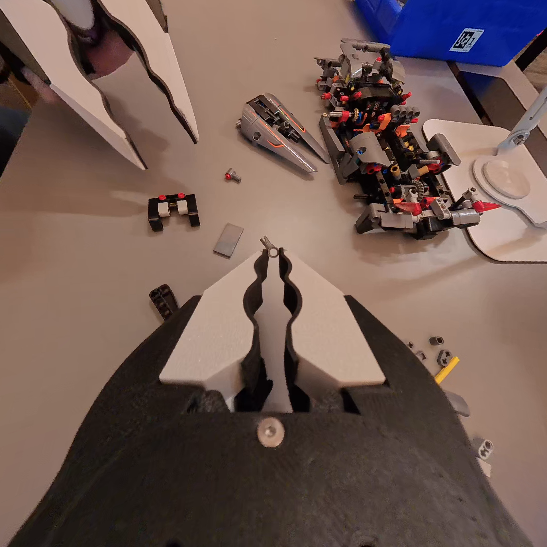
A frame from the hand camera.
What depth would a depth sensor at the camera report for the spot at <438, 119>? Report lengths in millimetres. Digits only.
332
depth from camera for the spot at <5, 338>
Report lengths in millimetres. Digits only.
154
Work out how far the spot at <163, 84> is from the camera's viewpoint. Report lengths in millimetres. Digits only.
163
Distance, the spot at <438, 119> to the spot at <277, 253>? Report lengths in millimetres. Digits only.
363
The spot at <302, 218> vs the spot at <277, 253>, which is nearer the lens?
spot at <277, 253>
For this image, determine the depth of the spot at <294, 222>. Report lengths in millimetres. Digits only.
229
What depth would a depth sensor at the camera report for the spot at <400, 186>? Report lengths in millimetres. Digits only.
236
